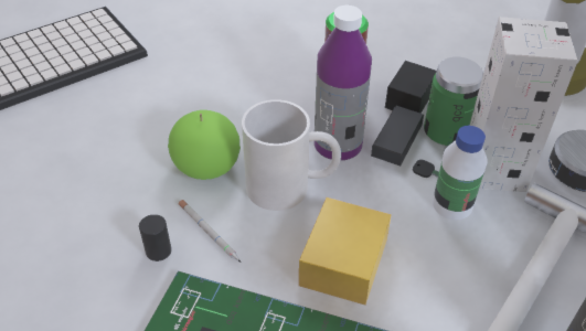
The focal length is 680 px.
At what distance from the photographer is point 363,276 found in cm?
67.2

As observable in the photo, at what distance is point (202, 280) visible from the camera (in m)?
0.713

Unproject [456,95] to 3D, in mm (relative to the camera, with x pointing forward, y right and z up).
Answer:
(805, 197, 85)

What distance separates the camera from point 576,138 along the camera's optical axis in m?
0.831

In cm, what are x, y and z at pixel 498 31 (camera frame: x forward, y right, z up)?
(71.5, 22.1, 14.5)

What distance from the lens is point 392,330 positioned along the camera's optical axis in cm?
68.3

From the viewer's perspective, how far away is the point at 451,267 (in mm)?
737

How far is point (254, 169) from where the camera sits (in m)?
0.755

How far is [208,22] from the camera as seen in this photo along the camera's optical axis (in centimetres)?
105.0

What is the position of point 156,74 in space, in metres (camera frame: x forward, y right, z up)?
(0.963, -0.188, 0.126)

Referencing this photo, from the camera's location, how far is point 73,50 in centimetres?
97.5

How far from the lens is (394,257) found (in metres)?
0.746
